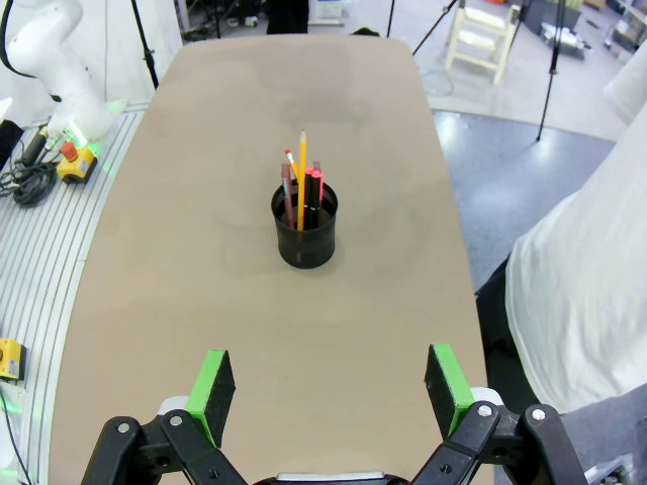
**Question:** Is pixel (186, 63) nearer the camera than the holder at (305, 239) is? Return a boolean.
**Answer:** False

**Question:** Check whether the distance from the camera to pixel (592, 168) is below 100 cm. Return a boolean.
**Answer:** False

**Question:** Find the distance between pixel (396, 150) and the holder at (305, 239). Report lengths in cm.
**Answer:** Close to 28.7 cm.

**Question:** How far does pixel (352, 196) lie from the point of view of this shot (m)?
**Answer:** 0.578 m or so.

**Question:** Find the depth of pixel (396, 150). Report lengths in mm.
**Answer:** Estimated at 633 mm.

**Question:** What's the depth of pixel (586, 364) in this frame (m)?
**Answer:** Approximately 0.436 m.

